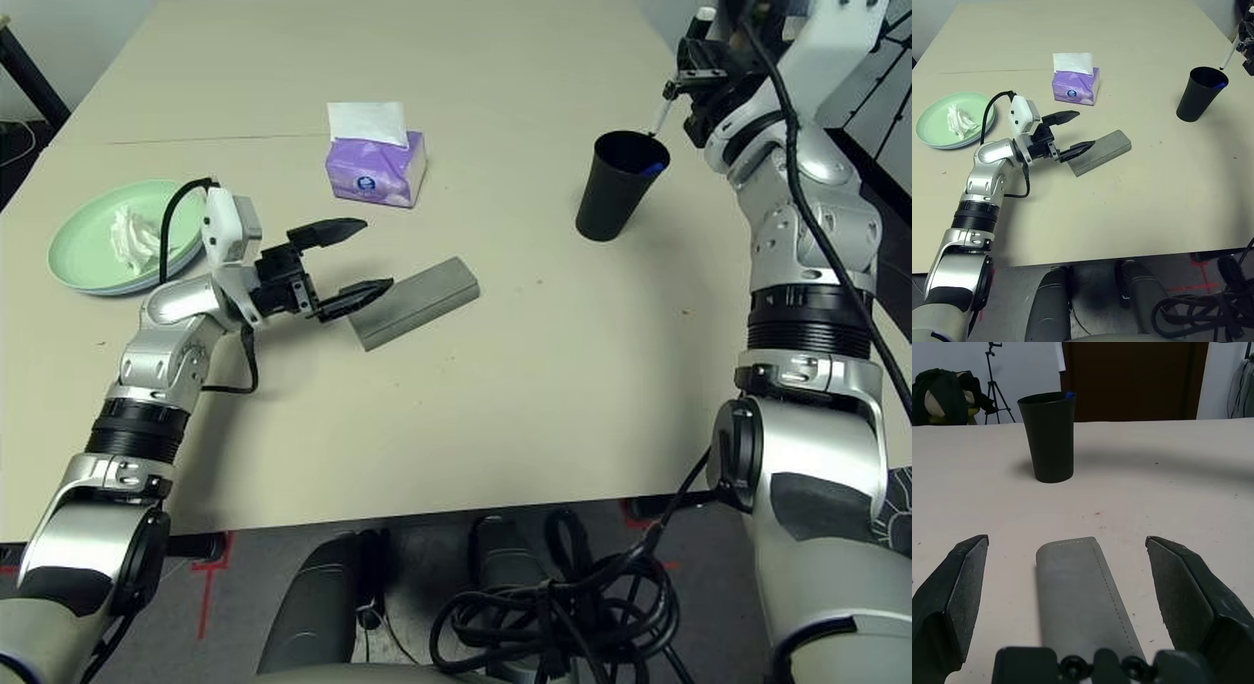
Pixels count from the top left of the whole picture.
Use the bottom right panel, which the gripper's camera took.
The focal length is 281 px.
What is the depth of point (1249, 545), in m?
0.251
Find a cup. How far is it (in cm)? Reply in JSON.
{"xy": [1049, 435], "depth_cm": 37.2}
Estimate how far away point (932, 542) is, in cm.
32.0
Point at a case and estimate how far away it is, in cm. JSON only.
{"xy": [1087, 591], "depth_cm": 19.7}
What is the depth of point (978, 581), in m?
0.104
